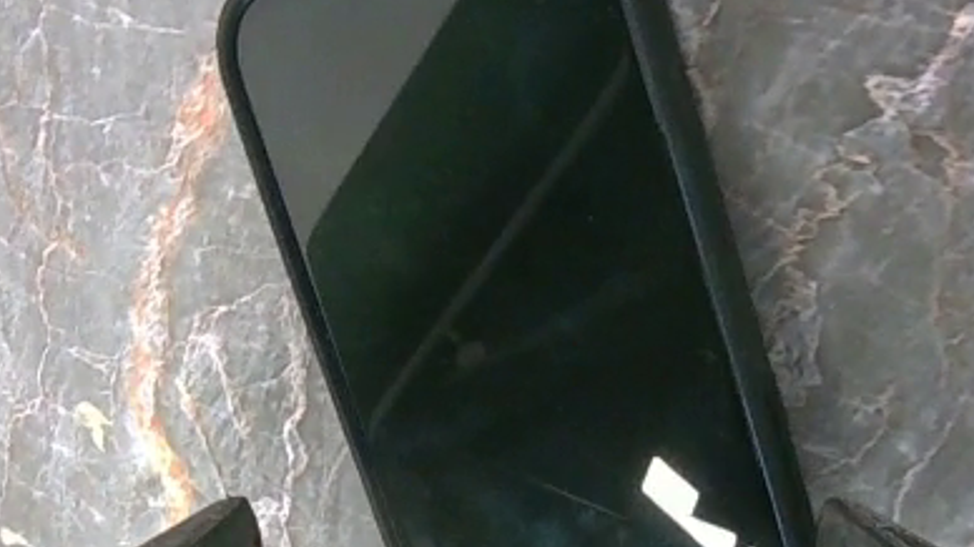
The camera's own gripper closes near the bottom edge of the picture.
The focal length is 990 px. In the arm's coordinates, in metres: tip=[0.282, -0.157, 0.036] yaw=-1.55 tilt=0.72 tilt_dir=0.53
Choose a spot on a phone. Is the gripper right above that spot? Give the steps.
Phone: at (515, 299)
Where the gripper would land: (576, 489)
Error right in the image ≈ -0.009 m
Error up in the image ≈ 0.032 m
Image right, in the arm's axes = (cos(yaw), sin(yaw)) = (cos(-1.55), sin(-1.55)) = (0.021, -1.000)
Image up, in the arm's axes = (-sin(yaw), cos(yaw)) = (1.000, 0.021)
Move = error right · image right + error up · image up = -0.009 · (0.021, -1.000) + 0.032 · (1.000, 0.021) = (0.032, 0.010) m
New position = tip + move = (0.282, -0.157) + (0.032, 0.010) = (0.314, -0.147) m
Distance to move = √(0.032² + 0.010²) = 0.034 m
Lined up (within 0.02 m)? 0.034 ≥ 0.02, so no
